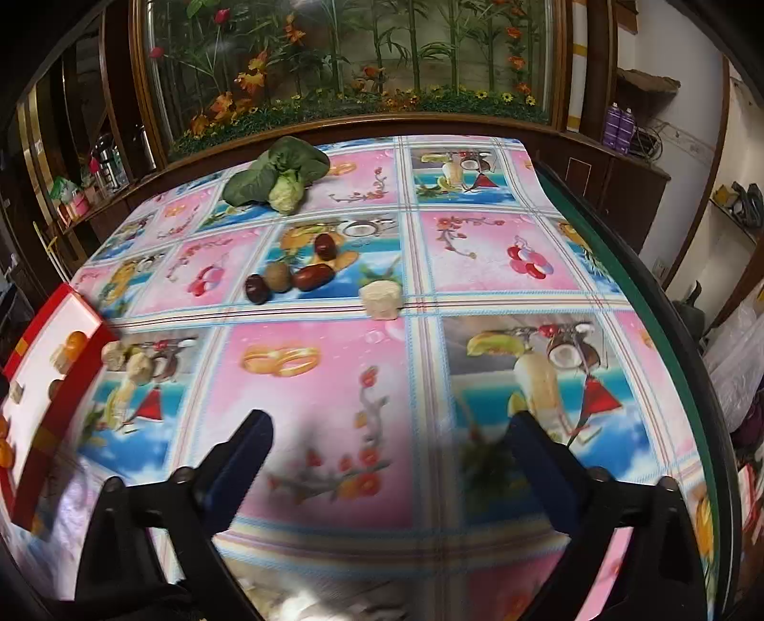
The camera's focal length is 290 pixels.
Find the true width of the pale chunk. (in inches) Just the number.

1.0

How distant is the pale chunk at (380, 299) from the brown round fruit at (278, 276) in inches? Just the number.

3.2

Quick one: depth of the pale chunk in inches? Just the number.

7.0

